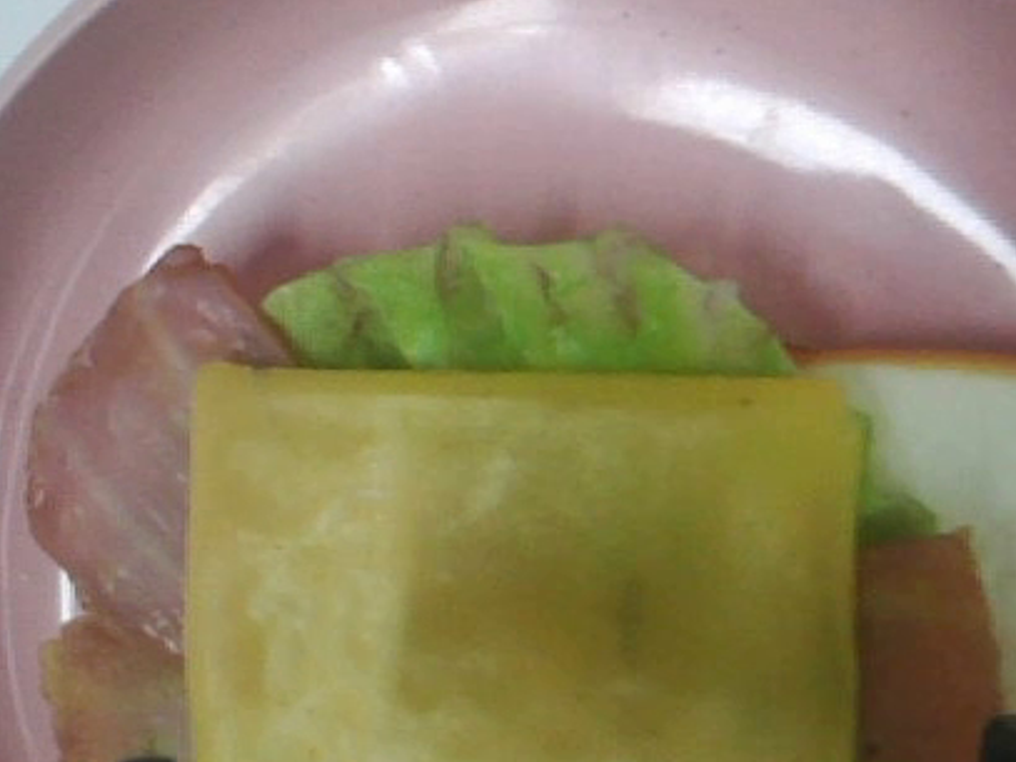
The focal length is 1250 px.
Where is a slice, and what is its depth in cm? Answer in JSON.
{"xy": [525, 648], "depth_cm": 14.6}
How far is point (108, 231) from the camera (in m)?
0.193
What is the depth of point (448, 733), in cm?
15.0
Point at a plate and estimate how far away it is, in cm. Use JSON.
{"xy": [909, 143], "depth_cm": 16.3}
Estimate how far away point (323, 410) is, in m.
0.151
